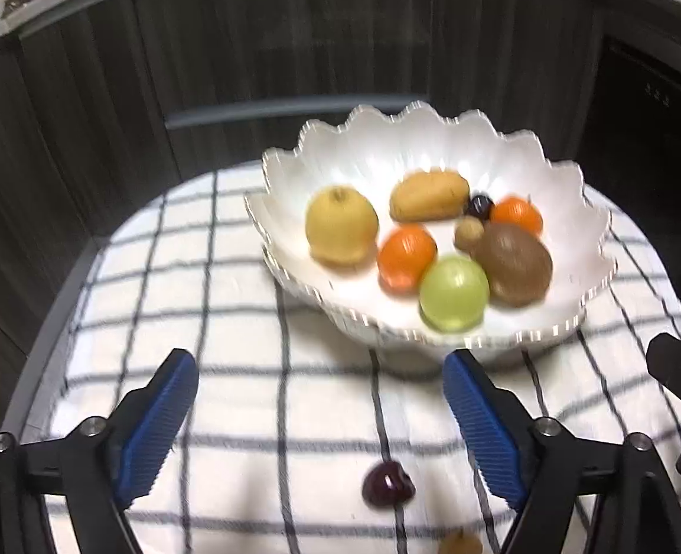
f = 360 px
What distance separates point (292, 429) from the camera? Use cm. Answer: ~20.6 cm
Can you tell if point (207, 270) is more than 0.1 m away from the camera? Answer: yes
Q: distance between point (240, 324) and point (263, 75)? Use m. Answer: ~0.598 m
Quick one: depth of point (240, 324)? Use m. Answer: ~0.261 m
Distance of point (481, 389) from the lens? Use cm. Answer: ~9.0 cm
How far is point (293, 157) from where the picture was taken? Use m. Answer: ~0.309 m
